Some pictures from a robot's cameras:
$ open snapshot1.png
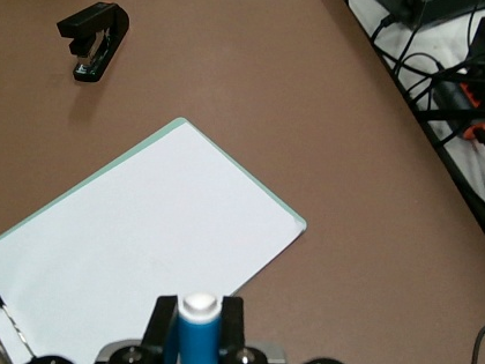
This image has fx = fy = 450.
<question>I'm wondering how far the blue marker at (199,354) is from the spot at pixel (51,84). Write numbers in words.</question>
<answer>Fifty-seven centimetres</answer>
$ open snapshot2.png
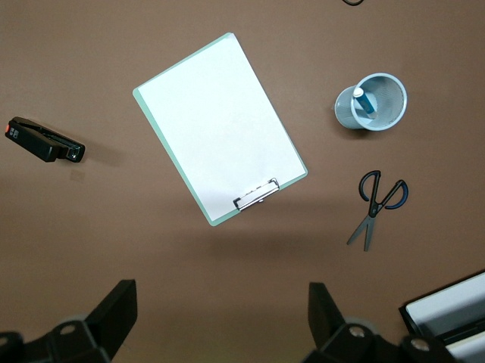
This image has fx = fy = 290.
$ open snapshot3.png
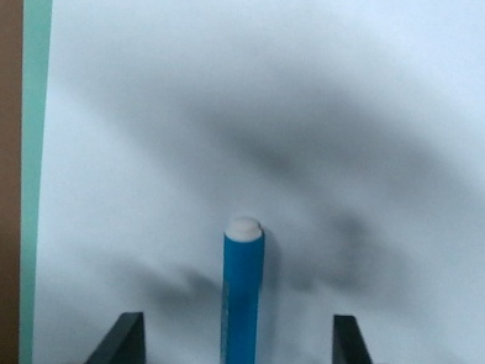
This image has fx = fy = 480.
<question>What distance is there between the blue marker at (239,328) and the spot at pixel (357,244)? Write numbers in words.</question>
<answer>Six centimetres</answer>
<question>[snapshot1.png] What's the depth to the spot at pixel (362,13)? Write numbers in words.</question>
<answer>Seventy centimetres</answer>
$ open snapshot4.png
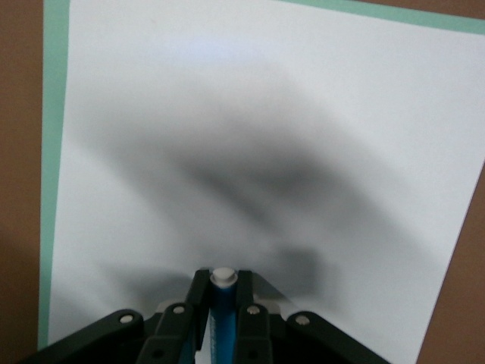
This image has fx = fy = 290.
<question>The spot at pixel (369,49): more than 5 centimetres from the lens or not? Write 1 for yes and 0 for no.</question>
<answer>1</answer>
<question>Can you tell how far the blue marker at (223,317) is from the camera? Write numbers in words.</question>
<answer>Fifteen centimetres</answer>
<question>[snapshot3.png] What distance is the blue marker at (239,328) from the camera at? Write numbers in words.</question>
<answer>Twenty centimetres</answer>
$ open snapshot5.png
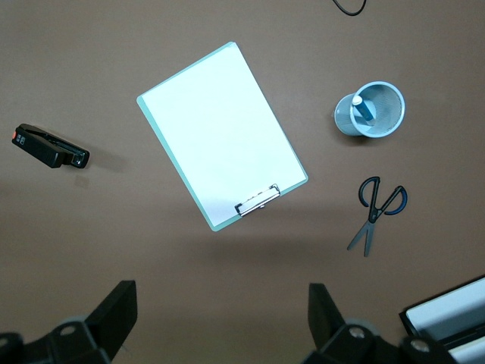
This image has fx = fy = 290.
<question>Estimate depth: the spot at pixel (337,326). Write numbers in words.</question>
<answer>Eleven centimetres</answer>
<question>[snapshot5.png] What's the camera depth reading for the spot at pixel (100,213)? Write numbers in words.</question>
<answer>Sixty centimetres</answer>
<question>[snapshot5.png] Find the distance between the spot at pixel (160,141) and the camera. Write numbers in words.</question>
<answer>Fifty-eight centimetres</answer>
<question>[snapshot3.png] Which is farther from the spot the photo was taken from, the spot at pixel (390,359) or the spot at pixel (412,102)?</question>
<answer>The spot at pixel (390,359)</answer>
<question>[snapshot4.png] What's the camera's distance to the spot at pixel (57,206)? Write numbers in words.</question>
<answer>Sixteen centimetres</answer>
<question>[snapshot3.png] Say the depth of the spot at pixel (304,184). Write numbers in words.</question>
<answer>Twenty centimetres</answer>
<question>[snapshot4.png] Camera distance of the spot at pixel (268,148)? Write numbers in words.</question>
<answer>Fifteen centimetres</answer>
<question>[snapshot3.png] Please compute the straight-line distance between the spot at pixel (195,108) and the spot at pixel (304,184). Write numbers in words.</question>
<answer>Five centimetres</answer>
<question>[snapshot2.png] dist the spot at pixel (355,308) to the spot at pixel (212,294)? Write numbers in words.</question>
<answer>Thirty centimetres</answer>
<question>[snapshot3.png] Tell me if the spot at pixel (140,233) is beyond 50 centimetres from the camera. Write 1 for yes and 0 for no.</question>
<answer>0</answer>
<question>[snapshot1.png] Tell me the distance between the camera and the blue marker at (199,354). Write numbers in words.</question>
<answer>Fifteen centimetres</answer>
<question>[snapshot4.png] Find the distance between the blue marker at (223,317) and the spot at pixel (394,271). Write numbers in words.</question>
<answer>Nine centimetres</answer>
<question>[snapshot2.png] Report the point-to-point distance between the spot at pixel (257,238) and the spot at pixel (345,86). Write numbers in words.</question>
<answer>Thirty-four centimetres</answer>
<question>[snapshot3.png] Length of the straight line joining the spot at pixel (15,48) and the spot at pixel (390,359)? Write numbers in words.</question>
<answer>Twenty-one centimetres</answer>
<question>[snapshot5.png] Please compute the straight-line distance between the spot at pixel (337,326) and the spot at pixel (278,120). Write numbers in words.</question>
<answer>Fifty centimetres</answer>
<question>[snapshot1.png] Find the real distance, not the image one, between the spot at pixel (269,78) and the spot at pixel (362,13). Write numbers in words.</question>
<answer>Twenty-one centimetres</answer>
